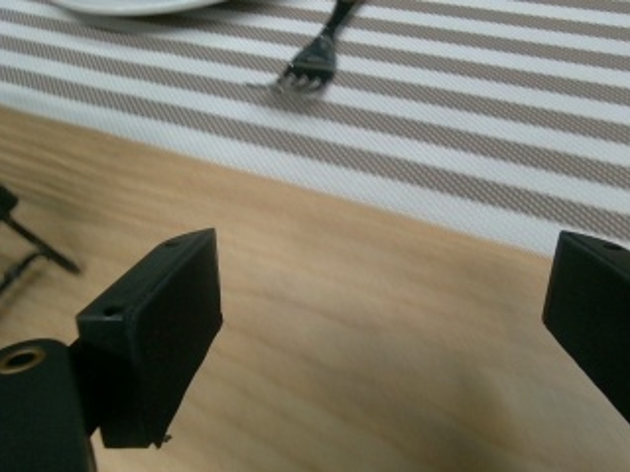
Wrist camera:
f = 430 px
Depth-wise, which is further back, point (44, 52) or point (166, 268)? I think point (44, 52).
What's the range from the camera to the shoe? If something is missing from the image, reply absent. absent
Next, the distance between point (306, 109) and point (272, 288). About 8.7 cm, straight-line.
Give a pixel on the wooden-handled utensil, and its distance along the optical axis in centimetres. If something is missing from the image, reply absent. absent
